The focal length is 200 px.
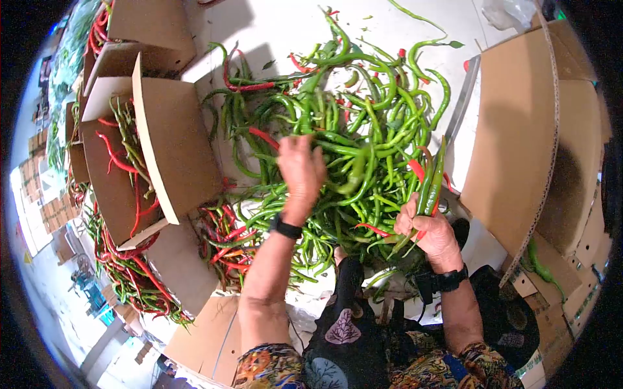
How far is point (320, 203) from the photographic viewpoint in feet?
1.440

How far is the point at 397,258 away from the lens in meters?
0.557

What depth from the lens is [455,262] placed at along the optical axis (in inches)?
10.70

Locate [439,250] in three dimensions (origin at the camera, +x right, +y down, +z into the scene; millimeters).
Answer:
(219, 107, 285)

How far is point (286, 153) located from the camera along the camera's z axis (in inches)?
15.03

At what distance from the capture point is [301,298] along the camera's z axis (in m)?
0.689

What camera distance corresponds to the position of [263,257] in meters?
0.310

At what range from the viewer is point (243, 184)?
54.6cm

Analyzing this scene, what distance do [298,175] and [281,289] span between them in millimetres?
202

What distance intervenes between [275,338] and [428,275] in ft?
0.933

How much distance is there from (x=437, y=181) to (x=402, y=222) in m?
0.084

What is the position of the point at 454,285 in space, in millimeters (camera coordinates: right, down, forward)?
(256, 177, 266)

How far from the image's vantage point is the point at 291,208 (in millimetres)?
343

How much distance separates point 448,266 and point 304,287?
0.526m

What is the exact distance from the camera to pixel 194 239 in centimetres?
60.6

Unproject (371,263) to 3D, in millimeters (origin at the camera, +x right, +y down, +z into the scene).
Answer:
(176, 231, 565)
